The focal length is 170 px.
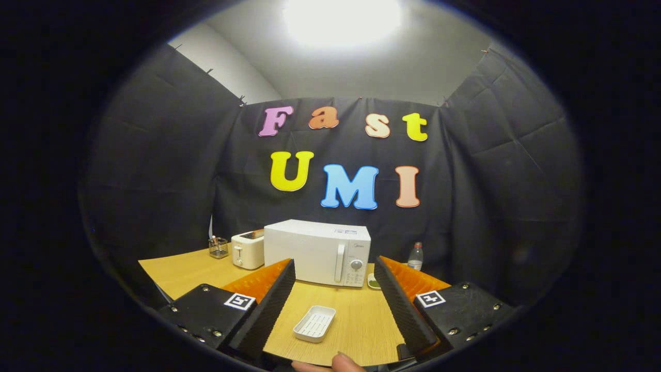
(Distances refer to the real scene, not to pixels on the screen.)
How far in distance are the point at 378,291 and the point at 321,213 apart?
64.4 centimetres

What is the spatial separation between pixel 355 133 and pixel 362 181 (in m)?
0.41

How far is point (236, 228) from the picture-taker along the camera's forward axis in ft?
3.46

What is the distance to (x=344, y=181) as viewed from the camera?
1.06 metres

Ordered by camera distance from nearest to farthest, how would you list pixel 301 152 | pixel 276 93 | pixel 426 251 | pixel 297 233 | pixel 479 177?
pixel 297 233, pixel 479 177, pixel 426 251, pixel 301 152, pixel 276 93

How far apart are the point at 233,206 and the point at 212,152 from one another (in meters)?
0.52

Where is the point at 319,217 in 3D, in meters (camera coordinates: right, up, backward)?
(-0.105, -0.178, -1.033)

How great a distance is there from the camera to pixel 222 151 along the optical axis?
111.4 centimetres

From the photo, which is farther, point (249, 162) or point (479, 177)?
point (249, 162)

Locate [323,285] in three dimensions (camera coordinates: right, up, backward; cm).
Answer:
(-5.1, -40.7, -55.7)

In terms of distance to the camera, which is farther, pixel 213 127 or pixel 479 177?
pixel 213 127

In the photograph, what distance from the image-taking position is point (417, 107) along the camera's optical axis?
1.11m

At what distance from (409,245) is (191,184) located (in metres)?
1.54

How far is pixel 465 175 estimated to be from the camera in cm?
79.5

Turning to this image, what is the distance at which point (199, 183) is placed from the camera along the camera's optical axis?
932 millimetres

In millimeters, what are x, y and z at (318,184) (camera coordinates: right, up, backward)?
(-115, 58, -1073)

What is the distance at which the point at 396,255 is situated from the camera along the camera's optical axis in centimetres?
93.3

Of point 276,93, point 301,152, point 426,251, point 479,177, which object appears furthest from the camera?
point 276,93

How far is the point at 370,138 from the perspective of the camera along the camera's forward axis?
3.614 feet

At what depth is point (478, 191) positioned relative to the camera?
2.233 feet

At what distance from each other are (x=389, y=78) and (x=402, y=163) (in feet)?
6.46

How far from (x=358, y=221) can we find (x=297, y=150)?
2.268 ft

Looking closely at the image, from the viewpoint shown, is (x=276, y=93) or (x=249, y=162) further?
(x=276, y=93)
